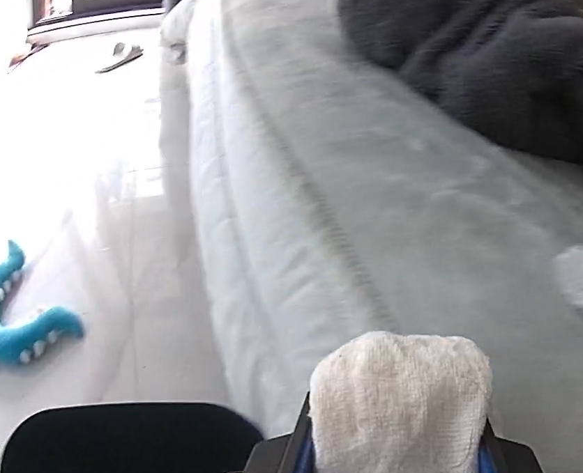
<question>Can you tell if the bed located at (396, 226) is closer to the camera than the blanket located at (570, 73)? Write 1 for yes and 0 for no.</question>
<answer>1</answer>
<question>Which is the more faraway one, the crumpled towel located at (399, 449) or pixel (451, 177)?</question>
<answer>pixel (451, 177)</answer>
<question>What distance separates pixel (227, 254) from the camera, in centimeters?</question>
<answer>30.7 cm</answer>
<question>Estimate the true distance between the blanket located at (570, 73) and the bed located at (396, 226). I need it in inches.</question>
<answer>7.3 in</answer>
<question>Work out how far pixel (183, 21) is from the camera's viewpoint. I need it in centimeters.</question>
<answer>105.3 cm</answer>
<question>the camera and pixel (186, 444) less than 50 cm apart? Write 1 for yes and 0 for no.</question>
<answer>1</answer>
